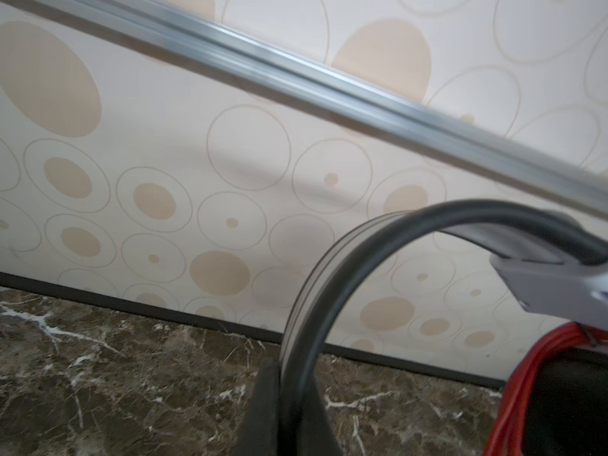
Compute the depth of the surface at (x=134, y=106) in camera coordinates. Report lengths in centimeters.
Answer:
27.4 cm.
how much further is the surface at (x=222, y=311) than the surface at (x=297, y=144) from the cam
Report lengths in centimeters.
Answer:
18.2 cm.
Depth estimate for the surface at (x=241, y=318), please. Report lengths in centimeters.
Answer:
50.6 cm.
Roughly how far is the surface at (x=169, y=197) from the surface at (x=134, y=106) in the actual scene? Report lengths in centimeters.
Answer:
11.4 cm.
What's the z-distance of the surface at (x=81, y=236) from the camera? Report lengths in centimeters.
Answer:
37.4 cm.
